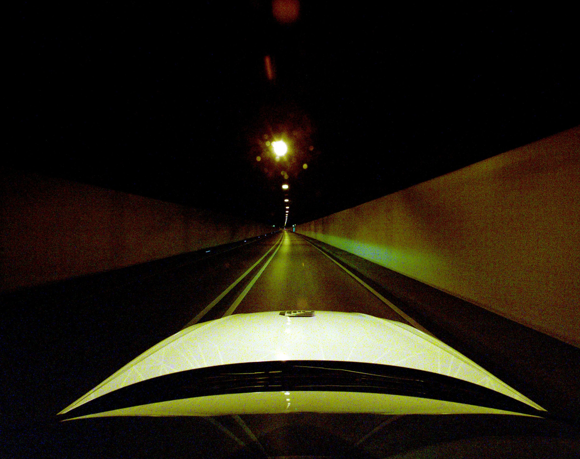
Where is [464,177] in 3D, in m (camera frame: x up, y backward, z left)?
(0.99, -4.27, -3.36)

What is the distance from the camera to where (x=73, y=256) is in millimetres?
6100

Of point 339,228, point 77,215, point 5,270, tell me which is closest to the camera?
point 5,270

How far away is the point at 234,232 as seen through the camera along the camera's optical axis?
23.2m

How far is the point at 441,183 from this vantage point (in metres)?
4.96

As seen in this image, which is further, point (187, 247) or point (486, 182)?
point (187, 247)

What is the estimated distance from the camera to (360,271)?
7404 millimetres

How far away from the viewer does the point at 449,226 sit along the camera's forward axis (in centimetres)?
469

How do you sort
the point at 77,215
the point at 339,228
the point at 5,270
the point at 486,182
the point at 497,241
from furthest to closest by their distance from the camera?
1. the point at 339,228
2. the point at 77,215
3. the point at 5,270
4. the point at 486,182
5. the point at 497,241

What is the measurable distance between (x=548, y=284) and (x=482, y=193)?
5.63 ft

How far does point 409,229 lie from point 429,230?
890mm

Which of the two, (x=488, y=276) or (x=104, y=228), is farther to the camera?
(x=104, y=228)

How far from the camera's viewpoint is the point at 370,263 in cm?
859

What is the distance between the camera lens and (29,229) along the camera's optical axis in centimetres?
509

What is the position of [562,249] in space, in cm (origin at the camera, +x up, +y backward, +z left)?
(-27, -271, -334)

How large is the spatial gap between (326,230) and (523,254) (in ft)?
59.6

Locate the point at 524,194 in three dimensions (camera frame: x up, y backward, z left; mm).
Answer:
(480, -3166, -3365)

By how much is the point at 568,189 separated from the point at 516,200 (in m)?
0.62

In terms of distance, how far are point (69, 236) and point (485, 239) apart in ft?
32.1

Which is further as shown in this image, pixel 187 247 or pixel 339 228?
pixel 339 228

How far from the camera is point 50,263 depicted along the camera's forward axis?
5514 mm

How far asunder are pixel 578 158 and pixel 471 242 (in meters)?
1.86

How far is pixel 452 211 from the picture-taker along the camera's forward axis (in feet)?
15.1
